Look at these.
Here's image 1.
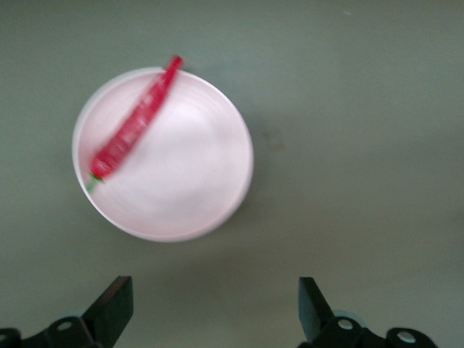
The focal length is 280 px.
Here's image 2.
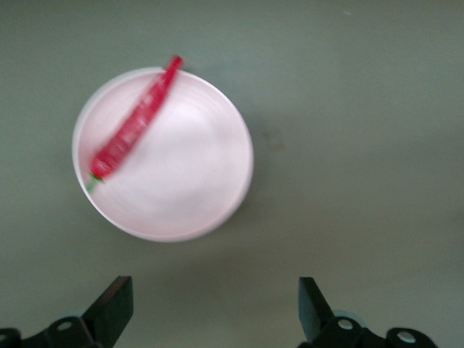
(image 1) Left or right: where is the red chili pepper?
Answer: left
